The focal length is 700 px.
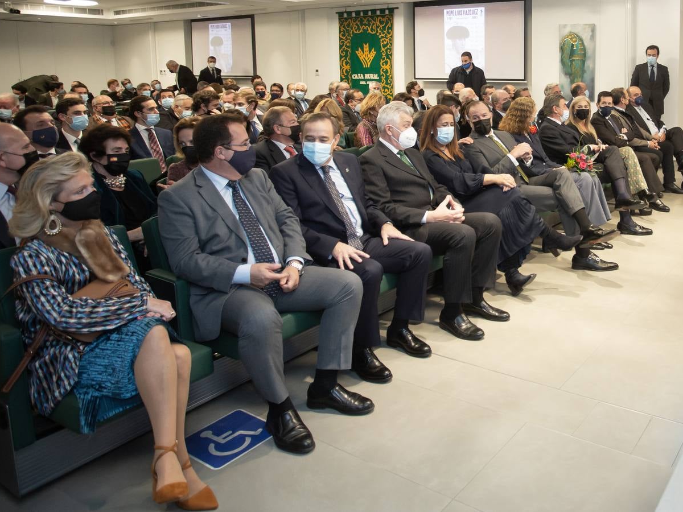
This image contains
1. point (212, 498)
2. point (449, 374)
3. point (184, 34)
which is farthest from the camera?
point (184, 34)

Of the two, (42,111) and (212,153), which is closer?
(212,153)

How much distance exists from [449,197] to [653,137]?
507 cm

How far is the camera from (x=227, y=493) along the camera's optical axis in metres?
2.47

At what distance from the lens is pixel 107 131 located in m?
3.44

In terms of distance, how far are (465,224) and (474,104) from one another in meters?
1.39

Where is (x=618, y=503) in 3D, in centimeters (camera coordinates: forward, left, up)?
(239, -94, -84)

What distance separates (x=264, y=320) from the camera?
2728 millimetres

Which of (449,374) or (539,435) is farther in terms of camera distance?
(449,374)

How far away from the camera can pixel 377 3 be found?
13975 mm

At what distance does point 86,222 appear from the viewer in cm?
256

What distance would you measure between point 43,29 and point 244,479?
19416 millimetres

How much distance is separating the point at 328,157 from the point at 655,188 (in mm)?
4845

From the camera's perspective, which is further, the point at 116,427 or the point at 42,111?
the point at 42,111

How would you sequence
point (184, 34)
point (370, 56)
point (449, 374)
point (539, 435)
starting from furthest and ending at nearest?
1. point (184, 34)
2. point (370, 56)
3. point (449, 374)
4. point (539, 435)

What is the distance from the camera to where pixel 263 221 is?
3.17 metres

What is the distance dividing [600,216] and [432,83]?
9163 millimetres

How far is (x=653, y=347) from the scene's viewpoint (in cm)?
373

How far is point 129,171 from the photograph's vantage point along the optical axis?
12.3ft

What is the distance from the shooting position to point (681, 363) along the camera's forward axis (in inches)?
139

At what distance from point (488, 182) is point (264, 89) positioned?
8469 mm

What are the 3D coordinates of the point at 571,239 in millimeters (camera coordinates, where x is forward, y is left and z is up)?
(4882, -1597, 117)

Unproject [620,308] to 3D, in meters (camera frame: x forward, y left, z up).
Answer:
(4.34, -1.72, -0.32)
